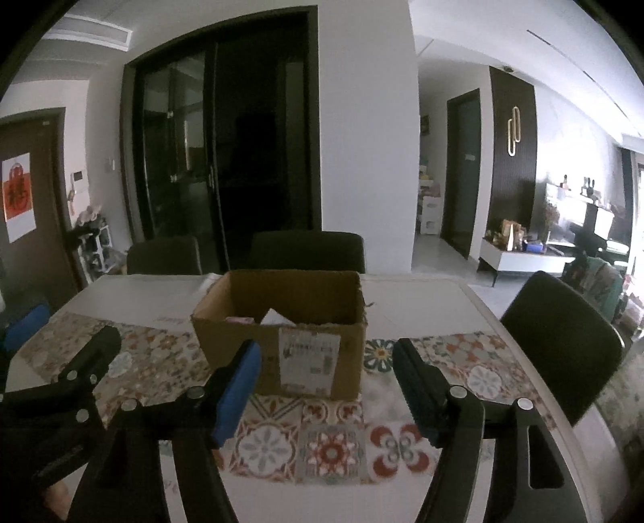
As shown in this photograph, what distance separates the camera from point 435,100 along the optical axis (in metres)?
2.736

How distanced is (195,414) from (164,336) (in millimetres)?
531

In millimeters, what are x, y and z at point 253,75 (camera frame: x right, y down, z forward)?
(-481, -1339, 1193)

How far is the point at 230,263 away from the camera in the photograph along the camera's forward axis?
5.881 feet

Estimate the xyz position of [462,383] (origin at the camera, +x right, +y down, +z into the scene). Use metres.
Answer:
(0.236, 0.183, 0.353)

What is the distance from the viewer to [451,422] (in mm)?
66

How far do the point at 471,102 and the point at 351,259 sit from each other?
118.23 inches

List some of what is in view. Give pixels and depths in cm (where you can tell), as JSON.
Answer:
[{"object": "patterned tablecloth", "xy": [334, 443], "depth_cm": 28.3}, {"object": "white table", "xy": [423, 306], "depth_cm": 57.3}, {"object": "brown cardboard box", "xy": [282, 322]}]

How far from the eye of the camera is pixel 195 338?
18.79 inches

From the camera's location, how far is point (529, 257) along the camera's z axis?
186.4cm

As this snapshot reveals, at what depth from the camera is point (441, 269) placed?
249.7 centimetres

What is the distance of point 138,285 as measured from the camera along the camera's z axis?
690 mm

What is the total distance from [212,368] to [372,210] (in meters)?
1.330

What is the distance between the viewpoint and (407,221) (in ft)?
4.861

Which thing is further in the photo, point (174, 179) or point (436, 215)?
point (436, 215)

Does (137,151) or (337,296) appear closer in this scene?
(337,296)

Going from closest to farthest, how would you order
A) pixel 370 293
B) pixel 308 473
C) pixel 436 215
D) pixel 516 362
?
pixel 308 473
pixel 516 362
pixel 370 293
pixel 436 215

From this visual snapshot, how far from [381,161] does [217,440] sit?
4.927 ft
